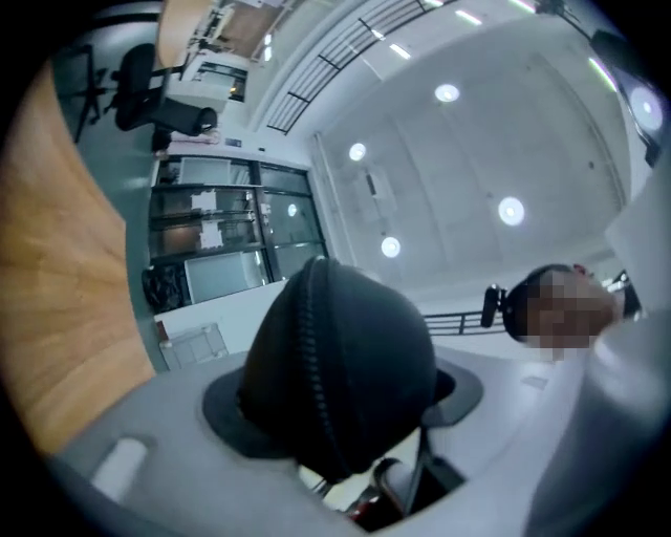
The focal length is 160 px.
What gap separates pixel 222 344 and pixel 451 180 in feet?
17.496

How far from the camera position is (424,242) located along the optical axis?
3.444m

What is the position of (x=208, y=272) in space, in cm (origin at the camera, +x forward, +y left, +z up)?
(246.0, 255.9, -11.4)

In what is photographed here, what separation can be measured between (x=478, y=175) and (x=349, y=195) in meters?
3.172

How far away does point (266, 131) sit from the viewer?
3229mm

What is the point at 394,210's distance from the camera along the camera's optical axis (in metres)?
3.650

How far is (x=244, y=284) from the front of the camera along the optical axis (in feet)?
9.562

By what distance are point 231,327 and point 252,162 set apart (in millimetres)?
3776

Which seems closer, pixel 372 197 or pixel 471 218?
pixel 471 218

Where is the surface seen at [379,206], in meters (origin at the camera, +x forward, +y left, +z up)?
(3.838, -0.901, 1.531)

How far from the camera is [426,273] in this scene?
138.73 inches

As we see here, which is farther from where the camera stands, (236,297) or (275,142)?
(275,142)

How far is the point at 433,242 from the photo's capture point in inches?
130.24

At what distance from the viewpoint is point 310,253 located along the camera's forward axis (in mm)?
4170

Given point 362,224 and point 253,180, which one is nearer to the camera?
point 253,180

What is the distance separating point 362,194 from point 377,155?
108.8 cm

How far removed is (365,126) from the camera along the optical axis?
335.2cm
